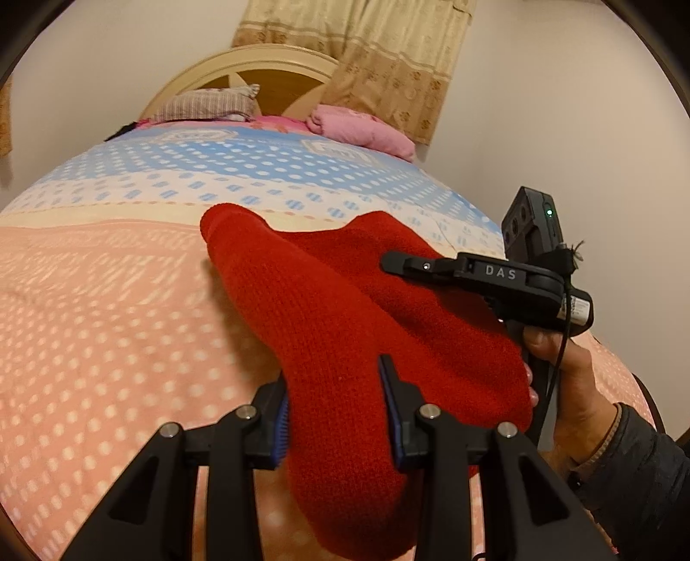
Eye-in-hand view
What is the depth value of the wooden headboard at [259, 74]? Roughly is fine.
Approx. 116 centimetres
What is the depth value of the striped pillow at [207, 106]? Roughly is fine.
Approx. 103 centimetres
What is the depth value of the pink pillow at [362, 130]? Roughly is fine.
Approx. 113 centimetres
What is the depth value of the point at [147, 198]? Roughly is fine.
Approx. 33 centimetres
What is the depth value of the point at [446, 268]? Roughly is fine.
Approx. 17 centimetres
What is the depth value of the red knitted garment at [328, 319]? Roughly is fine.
Approx. 11 centimetres
